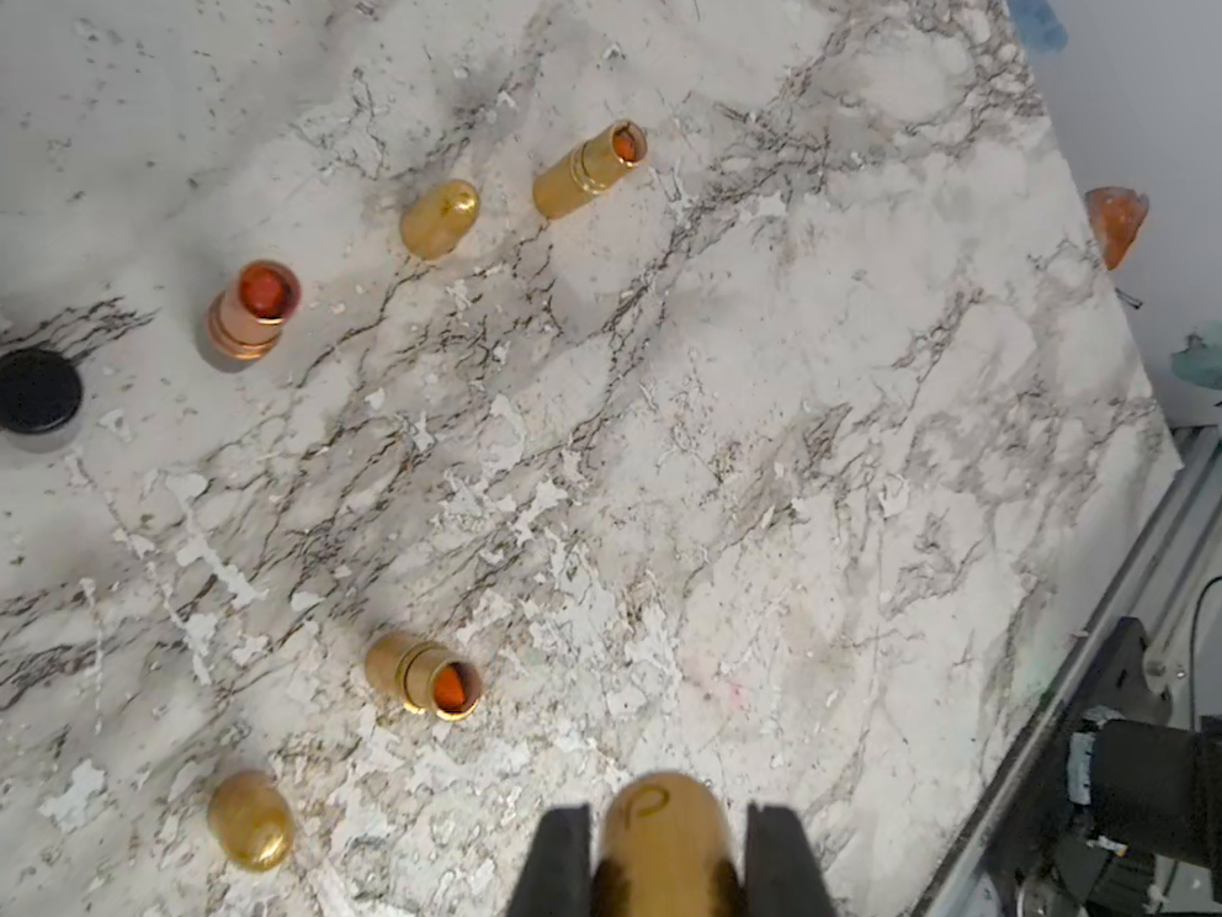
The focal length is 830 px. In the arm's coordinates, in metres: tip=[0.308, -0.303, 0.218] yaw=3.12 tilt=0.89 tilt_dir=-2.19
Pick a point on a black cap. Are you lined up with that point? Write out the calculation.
Black cap: at (35, 381)
Going straight down, the gripper lands at: (650, 842)
Gap right in the image ≈ -0.070 m
Gap up in the image ≈ 0.071 m
Image right, in the arm's axes = (cos(yaw), sin(yaw)) = (cos(3.12), sin(3.12)) = (-1.000, 0.022)
Image up, in the arm's axes = (-sin(yaw), cos(yaw)) = (-0.022, -1.000)
Move = gap right × image right + gap up × image up = -0.070 × (-1.000, 0.022) + 0.071 × (-0.022, -1.000) = (0.068, -0.073) m
Goal = tip + move = (0.308, -0.303) + (0.068, -0.073) = (0.376, -0.376) m
Distance to move = √(0.068² + (-0.073)²) = 0.100 m
Lined up (within 0.02 m)? 0.100 ≥ 0.02, so no
